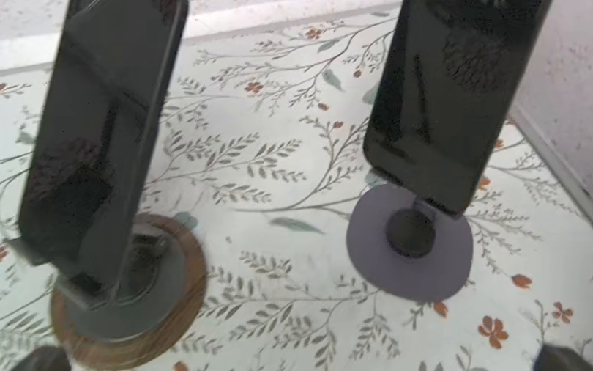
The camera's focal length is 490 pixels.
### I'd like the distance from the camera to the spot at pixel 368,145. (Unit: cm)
approx. 30.2 centimetres

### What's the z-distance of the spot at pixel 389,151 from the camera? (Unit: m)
approx. 0.294 metres

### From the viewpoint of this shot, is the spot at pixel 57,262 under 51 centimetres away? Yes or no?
yes

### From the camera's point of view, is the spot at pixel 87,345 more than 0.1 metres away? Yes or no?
yes

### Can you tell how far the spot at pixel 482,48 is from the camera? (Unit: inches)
approx. 9.3 inches

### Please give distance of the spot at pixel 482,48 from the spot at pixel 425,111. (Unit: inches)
approx. 1.8 inches

